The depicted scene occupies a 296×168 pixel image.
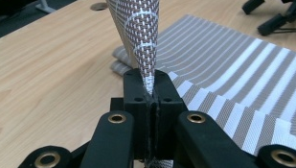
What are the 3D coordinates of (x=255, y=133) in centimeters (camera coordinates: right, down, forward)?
(12.5, 5.9, 25.1)

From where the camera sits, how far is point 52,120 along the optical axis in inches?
10.88

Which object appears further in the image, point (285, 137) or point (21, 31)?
point (21, 31)

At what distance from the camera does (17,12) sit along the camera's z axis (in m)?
1.89

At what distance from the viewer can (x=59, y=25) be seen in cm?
45.9

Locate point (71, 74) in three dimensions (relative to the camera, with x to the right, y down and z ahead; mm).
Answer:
(-129, -16, 342)

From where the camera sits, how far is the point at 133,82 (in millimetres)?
103

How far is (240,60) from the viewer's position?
35.2cm

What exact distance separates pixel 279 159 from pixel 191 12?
0.45 m

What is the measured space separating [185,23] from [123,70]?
193 mm

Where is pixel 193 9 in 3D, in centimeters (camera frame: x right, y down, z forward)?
(10.2, -16.7, 48.4)

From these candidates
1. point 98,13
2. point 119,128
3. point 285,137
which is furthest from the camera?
point 98,13

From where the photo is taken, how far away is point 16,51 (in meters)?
0.40

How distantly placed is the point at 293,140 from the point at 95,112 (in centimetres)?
24.2

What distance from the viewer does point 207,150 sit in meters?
0.06

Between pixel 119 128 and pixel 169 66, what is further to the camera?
pixel 169 66

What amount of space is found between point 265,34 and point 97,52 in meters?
0.30

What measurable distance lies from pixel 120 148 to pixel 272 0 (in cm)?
56.5

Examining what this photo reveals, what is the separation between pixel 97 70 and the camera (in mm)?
346

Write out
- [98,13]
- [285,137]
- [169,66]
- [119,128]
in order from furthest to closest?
1. [98,13]
2. [169,66]
3. [285,137]
4. [119,128]

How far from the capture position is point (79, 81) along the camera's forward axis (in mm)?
328

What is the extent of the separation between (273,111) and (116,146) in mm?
274

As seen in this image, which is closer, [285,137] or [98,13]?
[285,137]
